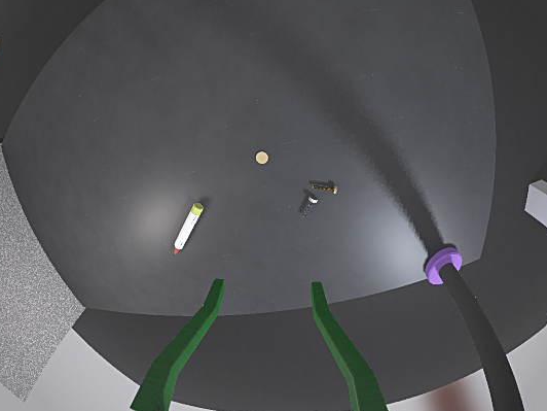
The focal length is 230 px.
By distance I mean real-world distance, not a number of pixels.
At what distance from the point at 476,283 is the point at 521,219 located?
1.960 ft

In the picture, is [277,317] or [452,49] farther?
[277,317]

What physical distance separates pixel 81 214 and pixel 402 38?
2.475 feet

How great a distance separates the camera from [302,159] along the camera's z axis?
0.328 meters

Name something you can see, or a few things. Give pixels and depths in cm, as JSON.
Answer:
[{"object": "marker", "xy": [187, 227], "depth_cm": 38.2}, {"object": "bolt", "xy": [312, 201], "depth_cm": 34.0}, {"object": "coin", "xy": [261, 158], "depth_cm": 33.2}]

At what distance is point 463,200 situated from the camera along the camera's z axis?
1.052 feet

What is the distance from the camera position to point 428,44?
222 millimetres

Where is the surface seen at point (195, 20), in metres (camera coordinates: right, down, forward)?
(-0.120, -0.276, 0.246)

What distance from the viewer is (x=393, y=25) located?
0.724 feet

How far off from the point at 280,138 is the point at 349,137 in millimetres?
101

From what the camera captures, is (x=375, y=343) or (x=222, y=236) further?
(x=375, y=343)

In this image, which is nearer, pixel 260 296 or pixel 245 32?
pixel 245 32

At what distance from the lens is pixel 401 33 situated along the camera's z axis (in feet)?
0.735

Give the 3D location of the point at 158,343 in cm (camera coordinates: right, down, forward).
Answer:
(-122.6, 145.1, 187.9)

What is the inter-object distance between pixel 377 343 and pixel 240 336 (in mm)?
1130

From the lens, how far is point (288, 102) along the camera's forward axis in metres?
0.294

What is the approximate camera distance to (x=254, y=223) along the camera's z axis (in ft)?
1.259

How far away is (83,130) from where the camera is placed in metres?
0.337
